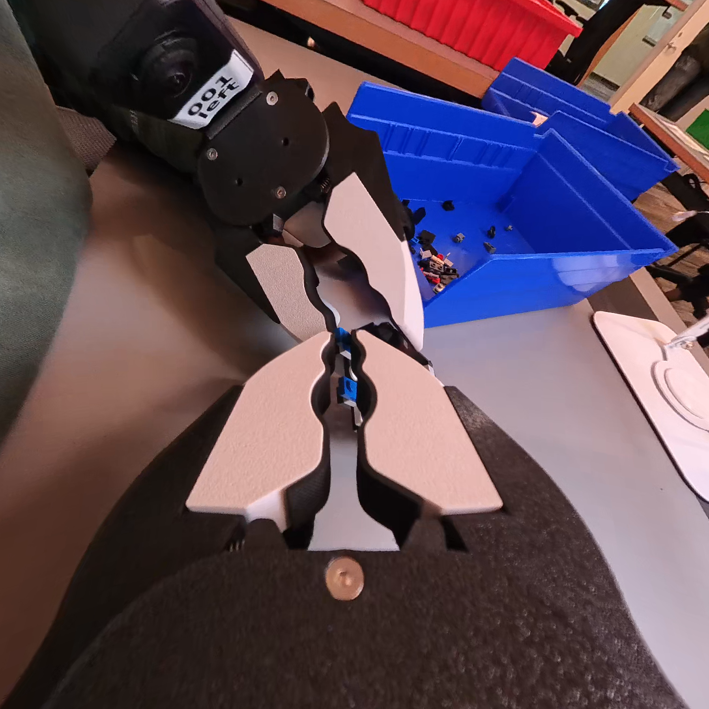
Determine whether the blue bin at pixel (560, 271) or point (221, 322) is closer to the camera.

point (221, 322)

Tell me the distance between the camera and point (208, 116). Roughly is fine.

approximately 15 centimetres

Guess how far point (606, 82) is from the lens. Roughly is fine.

approximately 482 centimetres

Compute the depth of point (497, 623) in camera coordinates. Roughly is fine.

approximately 5 centimetres

